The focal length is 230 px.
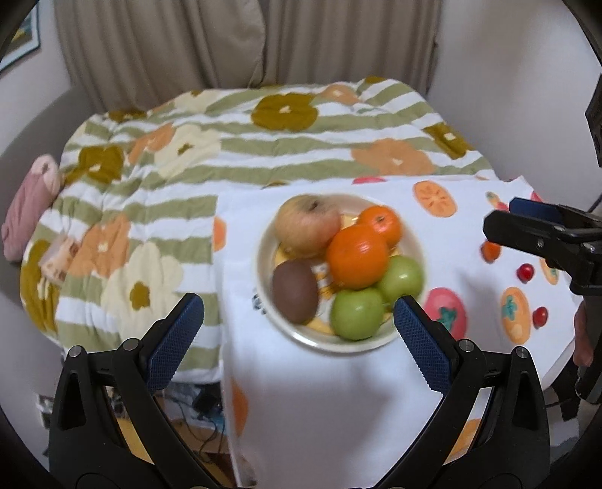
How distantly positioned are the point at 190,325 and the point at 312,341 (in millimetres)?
133

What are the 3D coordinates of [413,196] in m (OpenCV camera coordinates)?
(0.191, -0.057, 0.349)

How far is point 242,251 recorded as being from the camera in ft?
0.94

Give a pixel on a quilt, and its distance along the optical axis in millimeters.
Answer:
[240, 151], 700 millimeters

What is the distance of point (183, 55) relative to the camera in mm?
789

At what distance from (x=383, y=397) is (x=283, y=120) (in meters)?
0.86

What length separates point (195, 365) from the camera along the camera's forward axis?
44.9 cm

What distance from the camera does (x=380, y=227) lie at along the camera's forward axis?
250 mm

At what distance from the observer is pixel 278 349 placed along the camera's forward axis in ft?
0.70

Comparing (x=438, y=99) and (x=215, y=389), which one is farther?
(x=438, y=99)

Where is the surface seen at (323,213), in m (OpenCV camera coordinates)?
(0.025, -0.017, 0.234)

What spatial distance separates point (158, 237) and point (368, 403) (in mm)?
588

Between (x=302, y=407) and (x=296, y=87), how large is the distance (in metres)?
1.27

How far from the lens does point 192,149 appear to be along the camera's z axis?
0.71 m

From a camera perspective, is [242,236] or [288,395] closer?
[288,395]

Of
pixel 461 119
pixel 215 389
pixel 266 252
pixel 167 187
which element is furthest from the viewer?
pixel 461 119

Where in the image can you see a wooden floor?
(214, 444)

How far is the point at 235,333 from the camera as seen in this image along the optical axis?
222 mm

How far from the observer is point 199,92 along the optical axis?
0.94 m
